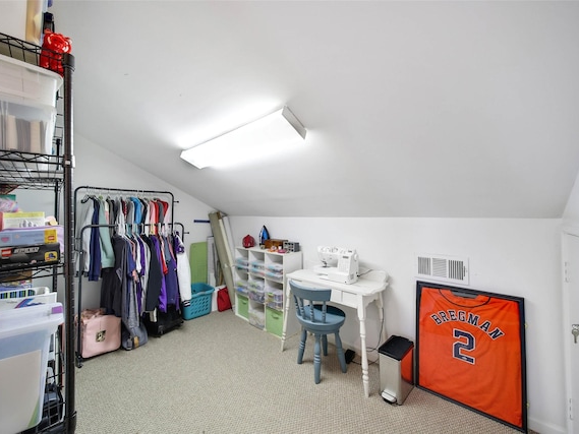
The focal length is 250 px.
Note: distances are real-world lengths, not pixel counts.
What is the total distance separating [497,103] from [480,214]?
1039 mm

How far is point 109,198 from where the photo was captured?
3.00 meters

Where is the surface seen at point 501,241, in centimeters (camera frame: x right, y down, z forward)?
(158, 18, 182)

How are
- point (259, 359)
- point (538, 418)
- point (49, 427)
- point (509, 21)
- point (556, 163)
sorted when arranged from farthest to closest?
1. point (259, 359)
2. point (538, 418)
3. point (556, 163)
4. point (509, 21)
5. point (49, 427)

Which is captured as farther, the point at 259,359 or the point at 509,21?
the point at 259,359

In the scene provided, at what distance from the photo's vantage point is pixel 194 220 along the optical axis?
3886mm

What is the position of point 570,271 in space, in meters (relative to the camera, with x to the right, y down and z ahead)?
(1.71, 0.33, 1.47)

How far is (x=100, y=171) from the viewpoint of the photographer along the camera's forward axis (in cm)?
308

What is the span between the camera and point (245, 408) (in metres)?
1.88

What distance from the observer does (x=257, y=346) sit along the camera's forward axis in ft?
9.03

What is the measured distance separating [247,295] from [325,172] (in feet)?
6.98

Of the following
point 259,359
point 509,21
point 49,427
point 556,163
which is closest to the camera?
point 49,427

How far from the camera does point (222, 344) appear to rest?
2.80m

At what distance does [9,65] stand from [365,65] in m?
1.24

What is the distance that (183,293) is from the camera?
10.3ft

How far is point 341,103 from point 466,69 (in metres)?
0.57

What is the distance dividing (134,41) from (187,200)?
266cm

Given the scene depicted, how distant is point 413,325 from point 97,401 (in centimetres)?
265

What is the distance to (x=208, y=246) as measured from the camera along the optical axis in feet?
13.2

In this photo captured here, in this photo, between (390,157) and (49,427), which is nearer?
(49,427)

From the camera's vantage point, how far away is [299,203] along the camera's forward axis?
2787mm

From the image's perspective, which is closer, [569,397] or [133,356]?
[569,397]

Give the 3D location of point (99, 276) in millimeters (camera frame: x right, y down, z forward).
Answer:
(-2005, 634, 2679)
